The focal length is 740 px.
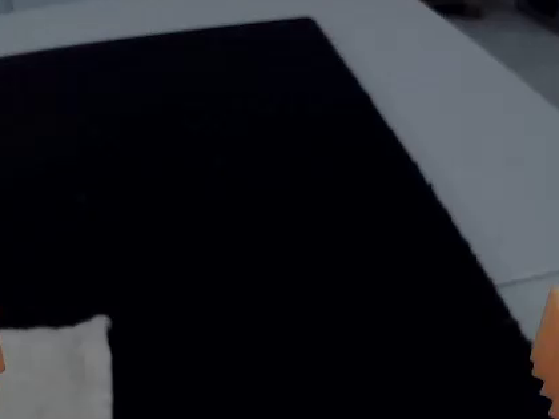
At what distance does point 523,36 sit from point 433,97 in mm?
2567

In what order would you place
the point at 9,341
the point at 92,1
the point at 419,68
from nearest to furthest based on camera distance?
1. the point at 9,341
2. the point at 419,68
3. the point at 92,1

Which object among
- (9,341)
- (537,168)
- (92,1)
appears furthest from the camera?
(92,1)

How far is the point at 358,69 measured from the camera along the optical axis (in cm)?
74.5

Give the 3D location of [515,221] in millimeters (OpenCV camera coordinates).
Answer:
(167, 9, 497)

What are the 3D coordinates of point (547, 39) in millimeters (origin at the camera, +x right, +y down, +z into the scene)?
(1180, -737, 2950)

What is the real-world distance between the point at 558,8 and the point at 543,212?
9.208ft

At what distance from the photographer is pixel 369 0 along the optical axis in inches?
38.17

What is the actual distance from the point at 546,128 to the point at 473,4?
8.990ft

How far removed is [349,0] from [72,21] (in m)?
0.38

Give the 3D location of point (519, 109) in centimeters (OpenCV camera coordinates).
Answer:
(22.6, -9.2, 65.3)

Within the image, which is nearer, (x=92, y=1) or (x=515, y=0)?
(x=92, y=1)

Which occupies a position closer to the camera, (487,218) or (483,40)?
(487,218)

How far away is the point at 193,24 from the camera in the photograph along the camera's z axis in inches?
35.37

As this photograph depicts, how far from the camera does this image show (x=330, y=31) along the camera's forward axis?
0.85 metres

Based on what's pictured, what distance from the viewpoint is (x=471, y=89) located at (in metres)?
0.70

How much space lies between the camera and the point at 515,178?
54.7 cm

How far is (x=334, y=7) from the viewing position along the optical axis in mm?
941

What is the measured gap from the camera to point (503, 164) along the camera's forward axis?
566mm

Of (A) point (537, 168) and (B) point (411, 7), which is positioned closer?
(A) point (537, 168)

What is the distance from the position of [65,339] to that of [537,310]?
0.28 m

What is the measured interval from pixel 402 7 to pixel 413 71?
0.24m

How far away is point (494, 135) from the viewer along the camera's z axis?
0.61 m
